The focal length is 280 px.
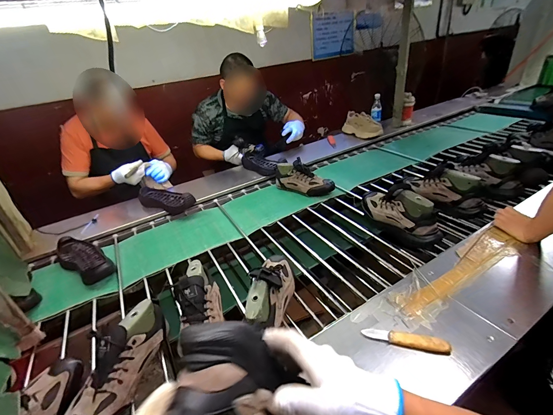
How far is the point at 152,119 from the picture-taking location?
230.8cm

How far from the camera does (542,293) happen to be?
0.64 meters

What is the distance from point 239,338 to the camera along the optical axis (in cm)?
32.4

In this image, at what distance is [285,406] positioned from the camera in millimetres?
314

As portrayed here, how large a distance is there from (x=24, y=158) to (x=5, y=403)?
1.35 m

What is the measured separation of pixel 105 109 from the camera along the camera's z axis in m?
1.33

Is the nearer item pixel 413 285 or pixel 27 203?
pixel 413 285

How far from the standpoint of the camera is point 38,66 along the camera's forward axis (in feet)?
4.48

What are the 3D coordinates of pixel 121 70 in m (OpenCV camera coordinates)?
(-1.110, -0.981, 2.020)

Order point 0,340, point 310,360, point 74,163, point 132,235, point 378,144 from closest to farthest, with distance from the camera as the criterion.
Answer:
point 310,360
point 0,340
point 132,235
point 74,163
point 378,144

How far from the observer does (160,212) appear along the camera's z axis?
4.024 ft

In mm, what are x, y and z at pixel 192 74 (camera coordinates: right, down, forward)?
(-709, -1116, 2373)

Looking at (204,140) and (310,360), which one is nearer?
(310,360)

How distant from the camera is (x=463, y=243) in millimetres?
813

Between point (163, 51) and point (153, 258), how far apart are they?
72.34 inches

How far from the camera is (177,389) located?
29.5 centimetres

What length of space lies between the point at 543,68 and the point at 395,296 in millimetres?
2299

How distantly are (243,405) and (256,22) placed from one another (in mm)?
1370

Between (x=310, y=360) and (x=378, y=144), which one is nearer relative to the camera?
(x=310, y=360)

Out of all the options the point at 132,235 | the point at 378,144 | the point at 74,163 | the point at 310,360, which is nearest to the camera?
the point at 310,360

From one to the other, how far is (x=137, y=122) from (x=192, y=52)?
114.0 cm

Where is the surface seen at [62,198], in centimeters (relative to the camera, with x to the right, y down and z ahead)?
(-114.0, -4.7, 150.7)

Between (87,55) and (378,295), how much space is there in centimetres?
174.7
